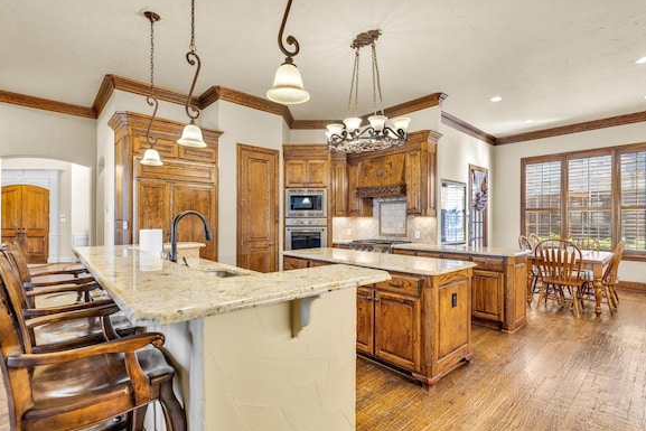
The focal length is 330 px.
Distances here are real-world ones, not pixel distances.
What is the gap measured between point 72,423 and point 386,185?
499 cm

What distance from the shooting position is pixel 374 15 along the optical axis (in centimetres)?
308

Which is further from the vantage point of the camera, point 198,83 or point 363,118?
point 363,118

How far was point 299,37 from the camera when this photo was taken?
11.4 ft

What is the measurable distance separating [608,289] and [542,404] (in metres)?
3.30

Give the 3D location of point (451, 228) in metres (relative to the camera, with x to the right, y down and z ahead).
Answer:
(2.21, 0.23, 5.62)

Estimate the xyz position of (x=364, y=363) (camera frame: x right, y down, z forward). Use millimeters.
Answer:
(365, 1296, 2861)

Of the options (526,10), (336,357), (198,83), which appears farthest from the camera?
(198,83)

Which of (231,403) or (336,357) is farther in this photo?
(336,357)

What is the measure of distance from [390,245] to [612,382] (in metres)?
2.91

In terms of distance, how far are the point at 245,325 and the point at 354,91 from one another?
4.37 metres

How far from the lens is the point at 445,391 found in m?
2.39

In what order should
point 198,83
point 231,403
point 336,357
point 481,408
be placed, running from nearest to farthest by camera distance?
point 231,403
point 336,357
point 481,408
point 198,83

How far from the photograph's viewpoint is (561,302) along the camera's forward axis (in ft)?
15.3

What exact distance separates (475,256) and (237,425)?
3241 millimetres

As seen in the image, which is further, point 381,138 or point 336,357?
point 381,138

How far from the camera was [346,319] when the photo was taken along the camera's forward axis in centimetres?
166

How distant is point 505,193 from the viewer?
7.21 metres

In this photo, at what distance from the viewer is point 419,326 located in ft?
8.09

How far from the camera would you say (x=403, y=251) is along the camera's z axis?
441 centimetres

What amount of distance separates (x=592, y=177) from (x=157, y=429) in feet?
25.0

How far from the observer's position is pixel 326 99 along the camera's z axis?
17.3ft

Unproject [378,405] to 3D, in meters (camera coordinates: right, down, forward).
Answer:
(0.38, 1.30, 2.21)
